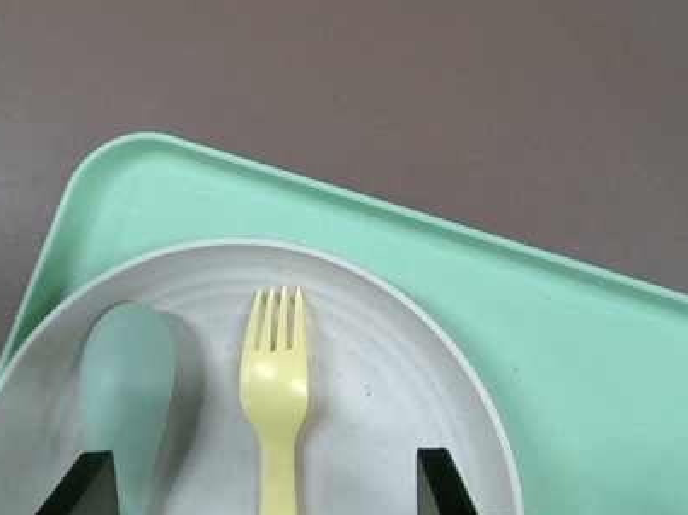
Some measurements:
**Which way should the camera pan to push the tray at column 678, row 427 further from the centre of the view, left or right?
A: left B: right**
A

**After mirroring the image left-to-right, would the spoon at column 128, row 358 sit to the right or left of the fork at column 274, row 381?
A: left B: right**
B

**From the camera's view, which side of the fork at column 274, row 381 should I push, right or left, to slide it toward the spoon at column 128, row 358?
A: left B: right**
B

